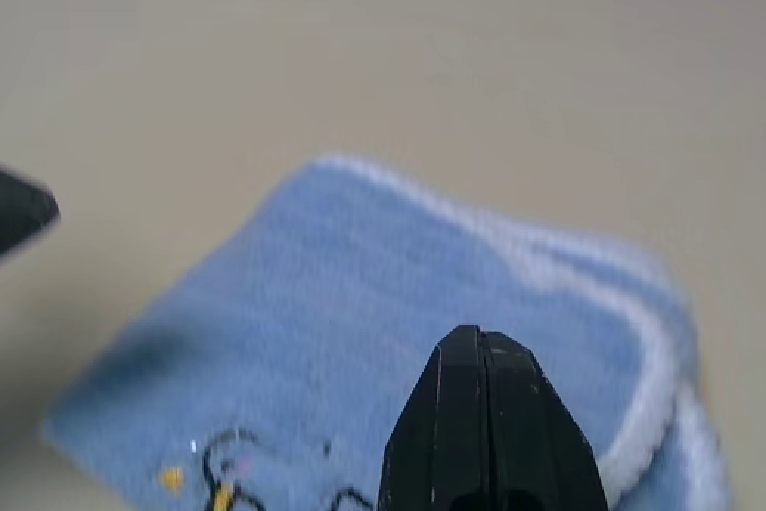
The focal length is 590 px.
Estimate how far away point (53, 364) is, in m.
0.197
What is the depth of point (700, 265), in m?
0.208
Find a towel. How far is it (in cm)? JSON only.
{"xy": [238, 412], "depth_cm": 14.0}
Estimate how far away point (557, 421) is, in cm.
9.1
